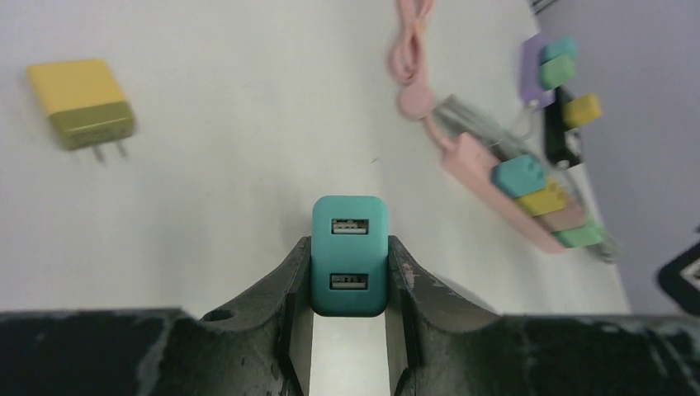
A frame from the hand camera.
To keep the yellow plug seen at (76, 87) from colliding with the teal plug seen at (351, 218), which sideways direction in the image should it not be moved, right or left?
right
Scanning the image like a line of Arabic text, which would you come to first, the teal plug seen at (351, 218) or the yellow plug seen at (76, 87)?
the teal plug
